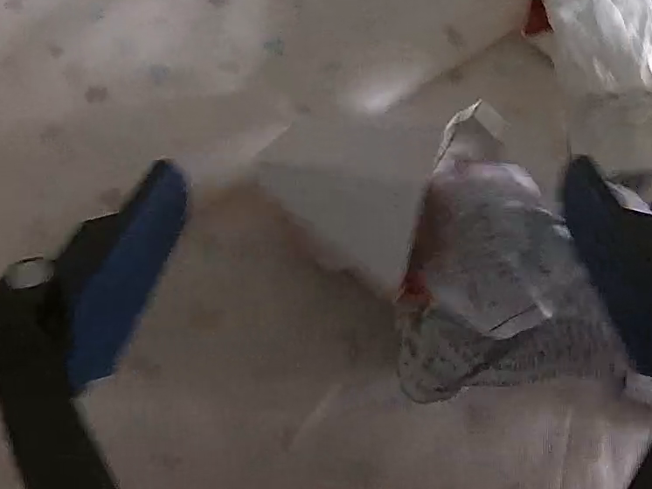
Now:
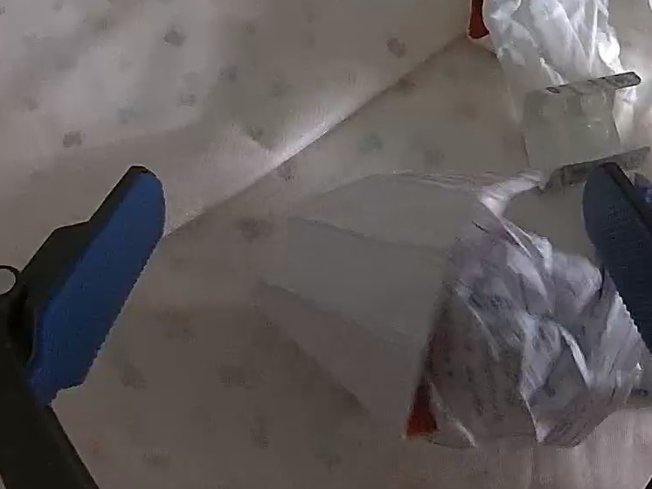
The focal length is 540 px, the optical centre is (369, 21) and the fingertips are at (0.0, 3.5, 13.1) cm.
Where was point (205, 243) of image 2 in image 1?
[244, 217]
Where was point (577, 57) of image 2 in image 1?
[632, 66]
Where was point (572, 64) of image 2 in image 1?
[628, 72]
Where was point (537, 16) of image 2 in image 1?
[599, 19]
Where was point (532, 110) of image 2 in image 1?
[580, 115]
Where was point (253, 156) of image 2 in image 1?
[298, 132]
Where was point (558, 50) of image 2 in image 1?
[616, 56]
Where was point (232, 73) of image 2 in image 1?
[277, 45]
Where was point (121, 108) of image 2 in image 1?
[154, 66]
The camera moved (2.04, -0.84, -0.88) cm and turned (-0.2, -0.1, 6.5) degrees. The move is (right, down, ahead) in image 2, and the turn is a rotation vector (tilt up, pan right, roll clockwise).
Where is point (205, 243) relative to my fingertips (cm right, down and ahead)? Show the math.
Match in image 1: (244, 217)
Lens distortion: too large to triangulate
Depth ≈ 15.1 cm
Right of the camera ≈ -5.1 cm
Down from the camera ≈ 6.8 cm
Offset = (right, down, depth) − fingertips = (-5.1, 6.8, 15.1) − (0.0, 3.5, 13.1) = (-5.1, 3.3, 2.0) cm
If I closed now, would that point be between the fingertips? no
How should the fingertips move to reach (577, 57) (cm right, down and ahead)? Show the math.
Match in image 1: (632, 66)
Lens distortion: too large to triangulate
Depth ≈ 19.1 cm
Right of the camera ≈ 7.8 cm
Down from the camera ≈ 1.3 cm
Offset = (right, down, depth) − fingertips = (7.8, 1.3, 19.1) − (0.0, 3.5, 13.1) = (7.8, -2.2, 6.0) cm
If I closed now, would that point be between the fingertips? no
